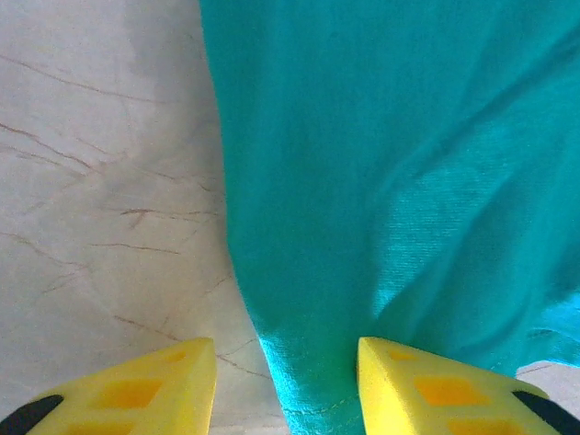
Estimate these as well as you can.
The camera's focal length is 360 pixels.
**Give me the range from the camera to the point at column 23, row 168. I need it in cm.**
7.0

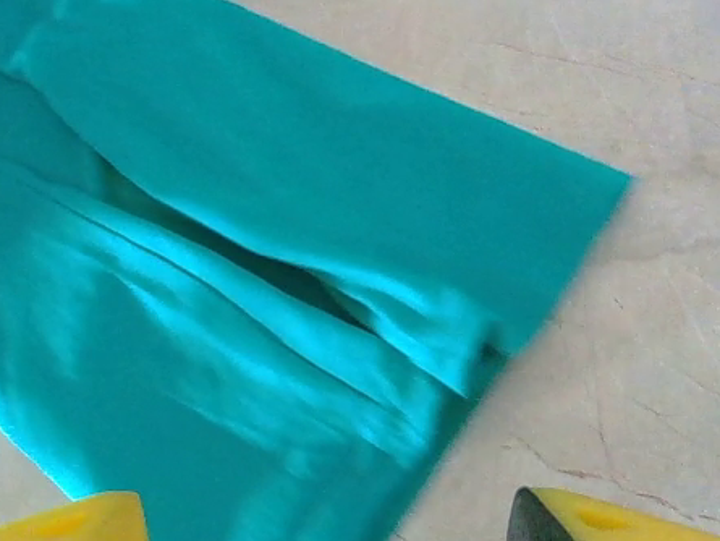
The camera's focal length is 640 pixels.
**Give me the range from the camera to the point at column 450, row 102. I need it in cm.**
26.9

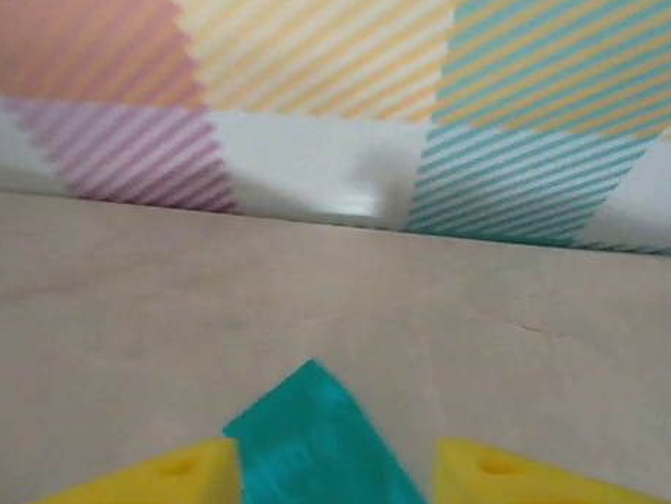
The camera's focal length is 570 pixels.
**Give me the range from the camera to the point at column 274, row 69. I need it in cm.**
20.1

